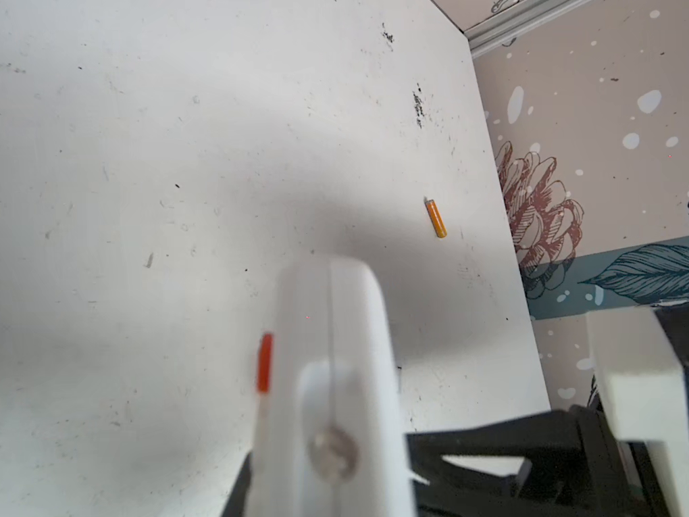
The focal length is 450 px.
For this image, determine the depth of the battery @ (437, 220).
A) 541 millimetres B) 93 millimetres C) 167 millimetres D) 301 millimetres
A
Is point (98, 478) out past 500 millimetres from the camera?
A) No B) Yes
A
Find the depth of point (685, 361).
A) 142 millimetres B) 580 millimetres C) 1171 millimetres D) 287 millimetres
A
